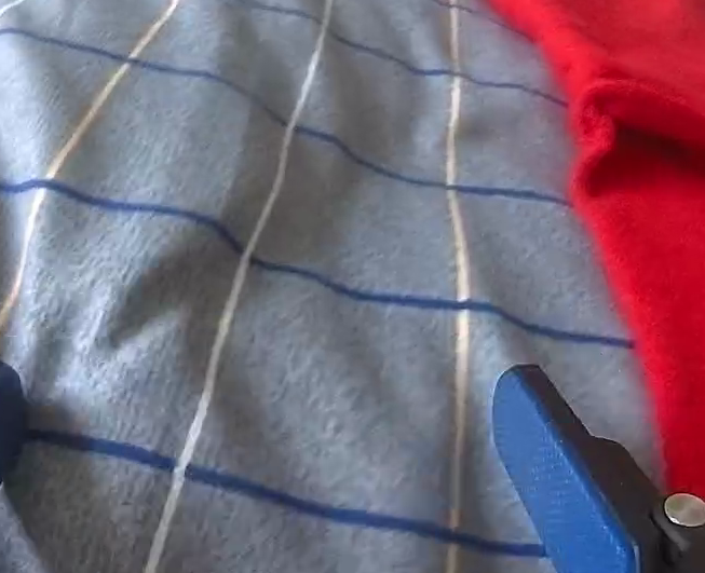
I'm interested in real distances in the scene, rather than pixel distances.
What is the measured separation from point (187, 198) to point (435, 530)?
0.281ft

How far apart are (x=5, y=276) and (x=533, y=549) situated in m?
0.11

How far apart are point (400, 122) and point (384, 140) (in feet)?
0.04

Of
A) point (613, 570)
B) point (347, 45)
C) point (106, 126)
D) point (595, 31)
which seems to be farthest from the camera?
point (595, 31)

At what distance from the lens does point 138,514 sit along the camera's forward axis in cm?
9.9

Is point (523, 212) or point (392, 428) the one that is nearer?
point (392, 428)

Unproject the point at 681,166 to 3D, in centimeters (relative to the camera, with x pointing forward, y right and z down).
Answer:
(19.7, 10.9, -3.5)

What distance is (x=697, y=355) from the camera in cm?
14.7

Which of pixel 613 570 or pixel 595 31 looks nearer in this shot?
pixel 613 570

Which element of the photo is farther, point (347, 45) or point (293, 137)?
point (347, 45)

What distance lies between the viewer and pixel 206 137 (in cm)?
15.6

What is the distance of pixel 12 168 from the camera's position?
13.4cm

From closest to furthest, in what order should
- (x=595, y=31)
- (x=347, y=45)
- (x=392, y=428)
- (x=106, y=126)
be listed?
1. (x=392, y=428)
2. (x=106, y=126)
3. (x=347, y=45)
4. (x=595, y=31)

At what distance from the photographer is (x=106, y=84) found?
0.16m

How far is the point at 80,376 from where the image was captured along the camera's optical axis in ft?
0.36

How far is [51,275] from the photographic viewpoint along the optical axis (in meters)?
0.12

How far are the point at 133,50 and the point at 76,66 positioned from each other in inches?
0.73

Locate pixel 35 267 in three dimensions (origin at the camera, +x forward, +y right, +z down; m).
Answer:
(0.120, -0.062, -0.003)

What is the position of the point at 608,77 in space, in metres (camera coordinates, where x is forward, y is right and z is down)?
(0.194, 0.084, -0.063)

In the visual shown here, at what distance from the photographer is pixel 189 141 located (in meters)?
0.15

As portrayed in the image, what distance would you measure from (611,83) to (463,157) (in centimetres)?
5.7

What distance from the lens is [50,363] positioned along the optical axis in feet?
0.36

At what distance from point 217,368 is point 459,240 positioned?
0.07 meters
